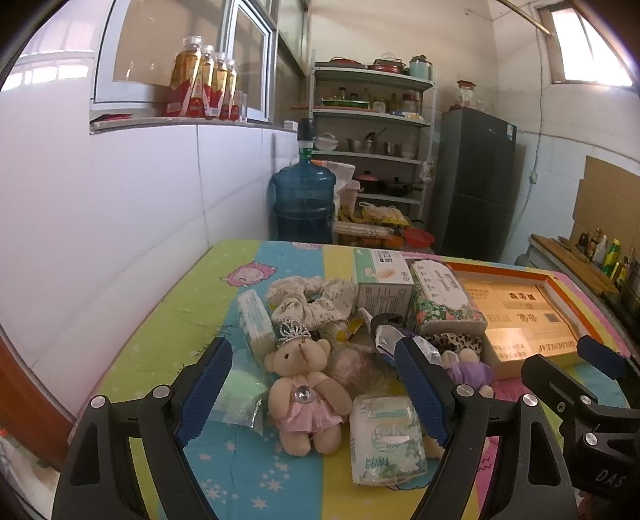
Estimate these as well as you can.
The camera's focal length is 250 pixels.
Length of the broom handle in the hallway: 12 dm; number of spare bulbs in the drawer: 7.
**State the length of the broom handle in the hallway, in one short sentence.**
The broom handle in the hallway is 12 dm long.

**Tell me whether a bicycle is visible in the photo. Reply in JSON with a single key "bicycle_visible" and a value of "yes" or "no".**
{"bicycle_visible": "no"}

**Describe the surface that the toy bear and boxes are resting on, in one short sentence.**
They are on a table with a colorful, patterned covering.

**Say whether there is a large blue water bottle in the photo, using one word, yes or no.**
Yes

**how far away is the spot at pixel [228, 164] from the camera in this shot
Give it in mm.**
556 mm

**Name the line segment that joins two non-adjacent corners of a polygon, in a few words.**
A diagonal

